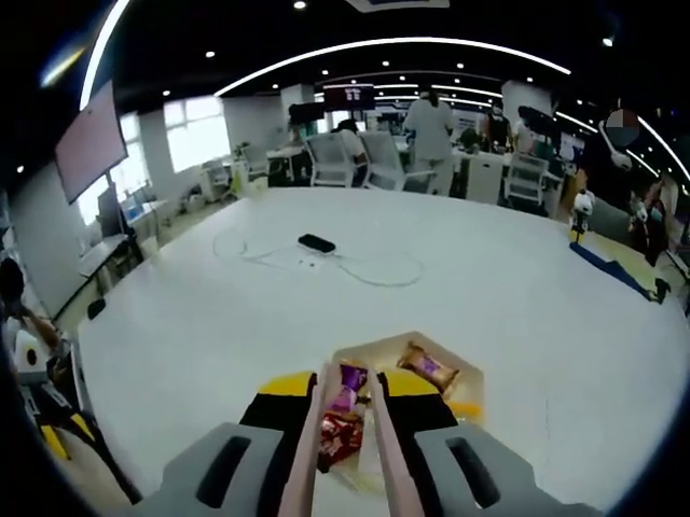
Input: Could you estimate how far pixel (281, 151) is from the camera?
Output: ~3.43 m
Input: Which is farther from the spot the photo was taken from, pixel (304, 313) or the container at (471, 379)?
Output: pixel (304, 313)
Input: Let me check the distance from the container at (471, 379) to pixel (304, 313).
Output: ~0.28 m
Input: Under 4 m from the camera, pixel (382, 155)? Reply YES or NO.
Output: YES
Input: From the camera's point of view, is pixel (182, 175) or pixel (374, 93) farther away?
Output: pixel (182, 175)
